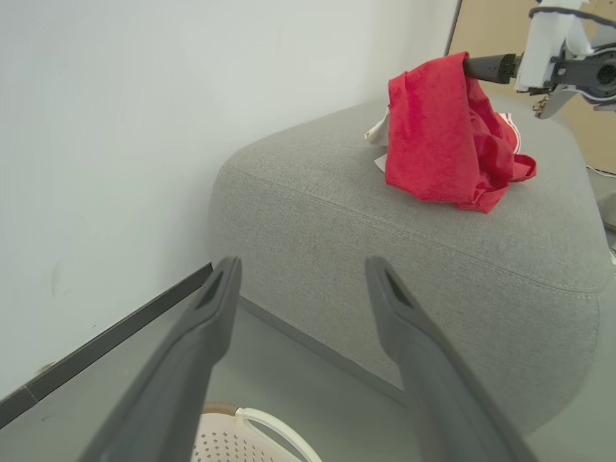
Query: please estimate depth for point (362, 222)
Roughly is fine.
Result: 37 centimeters
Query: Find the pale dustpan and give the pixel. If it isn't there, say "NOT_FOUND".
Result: NOT_FOUND
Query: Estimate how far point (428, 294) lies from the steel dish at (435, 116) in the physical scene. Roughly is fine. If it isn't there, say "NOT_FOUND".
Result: NOT_FOUND
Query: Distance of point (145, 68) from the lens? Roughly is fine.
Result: 42 centimeters
